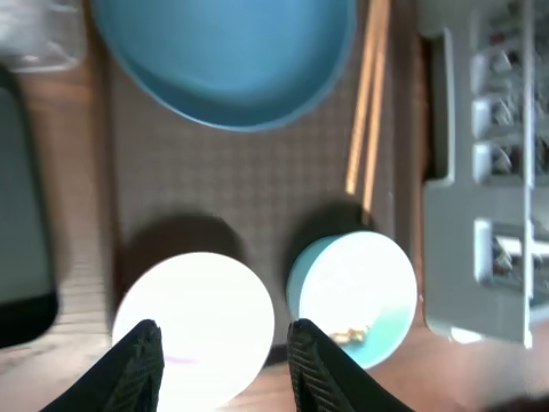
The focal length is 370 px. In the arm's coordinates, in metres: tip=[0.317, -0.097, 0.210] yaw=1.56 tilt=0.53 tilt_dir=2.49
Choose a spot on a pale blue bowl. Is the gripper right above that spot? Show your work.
Pale blue bowl: pixel (236, 61)
Going straight down, the gripper lands at: (130, 237)
Error right in the picture ≈ 0.085 m
Error up in the picture ≈ 0.149 m
Picture right, in the arm's axes = (cos(yaw), sin(yaw)) = (cos(1.56), sin(1.56)) = (0.011, 1.000)
Picture up, in the arm's axes = (-sin(yaw), cos(yaw)) = (-1.000, 0.011)
Move = error right × picture right + error up × picture up = 0.085 × (0.011, 1.000) + 0.149 × (-1.000, 0.011) = (-0.148, 0.087) m
Goal = tip + move = (0.317, -0.097) + (-0.148, 0.087) = (0.169, -0.010) m
Length of the move = √((-0.148)² + 0.087²) = 0.172 m
Lined up (within 0.02 m)? 0.172 ≥ 0.02, so no
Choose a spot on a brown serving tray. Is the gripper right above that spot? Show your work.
Brown serving tray: pixel (233, 193)
Going straight down, the gripper lands at: (130, 237)
Error right in the picture ≈ 0.088 m
Error up in the picture ≈ 0.036 m
Picture right, in the arm's axes = (cos(yaw), sin(yaw)) = (cos(1.56), sin(1.56)) = (0.011, 1.000)
Picture up, in the arm's axes = (-sin(yaw), cos(yaw)) = (-1.000, 0.011)
Move = error right × picture right + error up × picture up = 0.088 × (0.011, 1.000) + 0.036 × (-1.000, 0.011) = (-0.035, 0.088) m
Goal = tip + move = (0.317, -0.097) + (-0.035, 0.088) = (0.282, -0.009) m
Length of the move = √((-0.035)² + 0.088²) = 0.095 m
Lined up (within 0.02 m)? 0.095 ≥ 0.02, so no
